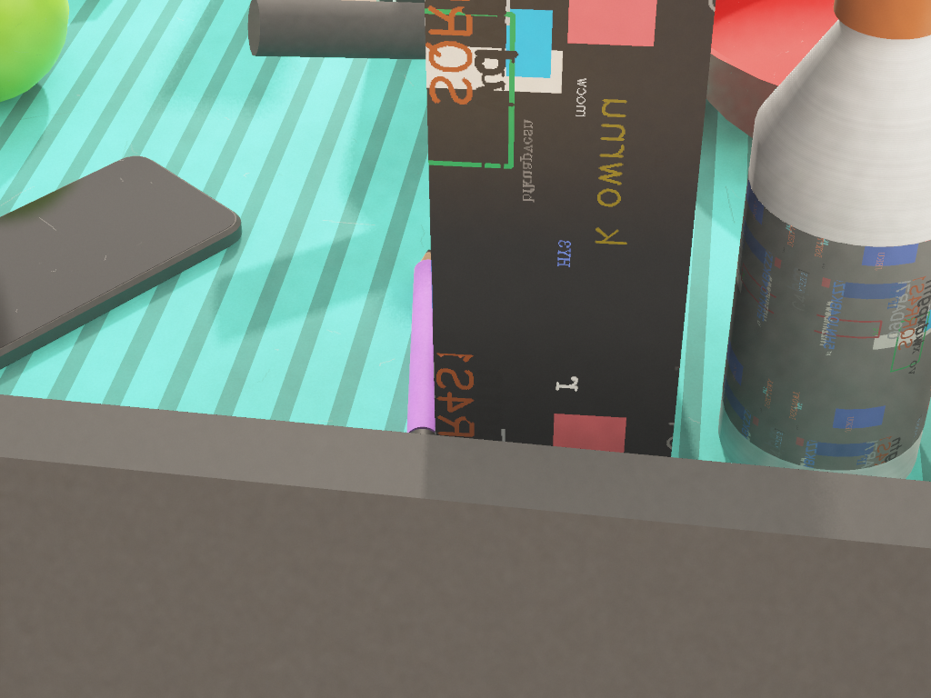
Of the two, pixel (875,66) and pixel (817,658), which one is farther back?

pixel (875,66)

Distance, pixel (720,6) to pixel (875,66) in cm? Number only.

33.1

Based on this photo, what's the distance between pixel (900,161) and pixel (592,360) in cm? Number only.

10.7

